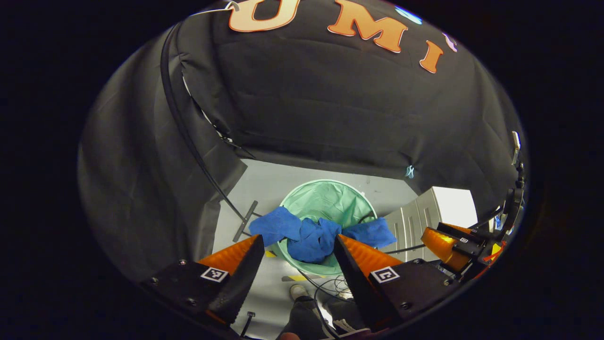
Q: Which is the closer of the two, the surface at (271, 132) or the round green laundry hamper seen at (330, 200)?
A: the round green laundry hamper seen at (330, 200)
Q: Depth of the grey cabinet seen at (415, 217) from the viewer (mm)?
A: about 529mm
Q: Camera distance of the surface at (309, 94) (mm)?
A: about 623mm
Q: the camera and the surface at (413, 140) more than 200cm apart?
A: no
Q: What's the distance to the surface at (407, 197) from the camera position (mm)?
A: about 1040mm
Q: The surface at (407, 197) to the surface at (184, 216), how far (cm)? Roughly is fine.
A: about 164cm
